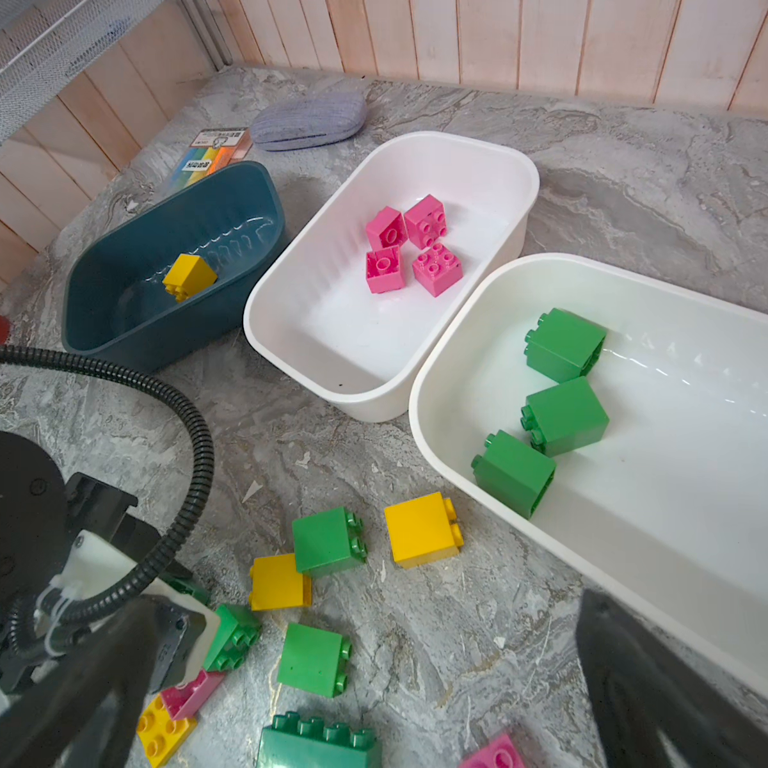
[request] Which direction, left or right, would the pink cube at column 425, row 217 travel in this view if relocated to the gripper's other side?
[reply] Left.
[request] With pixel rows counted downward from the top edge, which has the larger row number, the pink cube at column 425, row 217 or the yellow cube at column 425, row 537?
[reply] The yellow cube.
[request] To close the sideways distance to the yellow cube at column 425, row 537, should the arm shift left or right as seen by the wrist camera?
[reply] Right.
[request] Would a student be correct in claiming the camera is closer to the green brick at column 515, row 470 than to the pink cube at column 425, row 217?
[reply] Yes.
